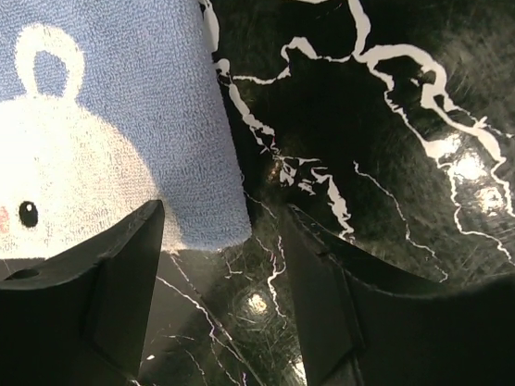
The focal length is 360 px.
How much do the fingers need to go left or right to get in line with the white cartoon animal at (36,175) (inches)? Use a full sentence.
The lateral shift required before the jaws line up with the white cartoon animal at (36,175) is 3.4 inches to the left.
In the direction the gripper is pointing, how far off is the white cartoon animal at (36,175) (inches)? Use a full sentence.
The gripper's remaining advance to be level with the white cartoon animal at (36,175) is 0.9 inches.
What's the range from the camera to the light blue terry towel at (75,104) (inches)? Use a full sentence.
From the viewpoint of this photo, the light blue terry towel at (75,104) is 5.9 inches away.
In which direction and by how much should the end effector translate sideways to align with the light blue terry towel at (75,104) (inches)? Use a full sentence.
The TCP must translate sideways to align with the light blue terry towel at (75,104), by 2.4 inches to the left.
